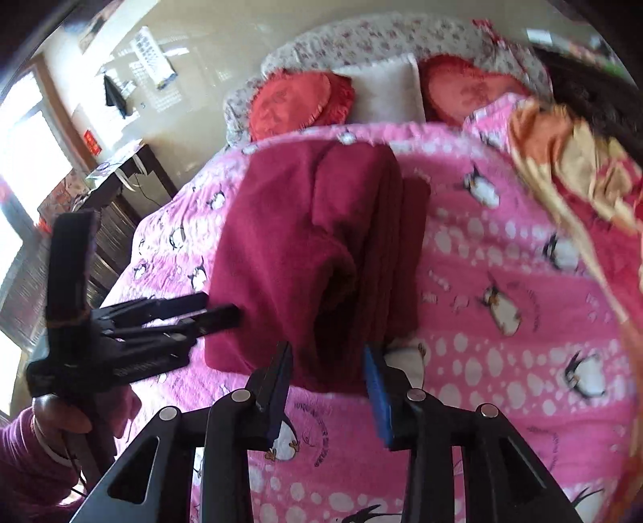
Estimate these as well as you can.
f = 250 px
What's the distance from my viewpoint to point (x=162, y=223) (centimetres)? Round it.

45 centimeters

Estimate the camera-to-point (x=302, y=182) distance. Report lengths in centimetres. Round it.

21 centimeters

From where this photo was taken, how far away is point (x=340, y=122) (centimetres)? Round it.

58 centimeters

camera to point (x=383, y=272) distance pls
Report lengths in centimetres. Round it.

18 centimeters

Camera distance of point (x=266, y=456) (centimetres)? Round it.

17 centimeters

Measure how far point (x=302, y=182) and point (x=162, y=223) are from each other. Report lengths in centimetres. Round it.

41 centimeters

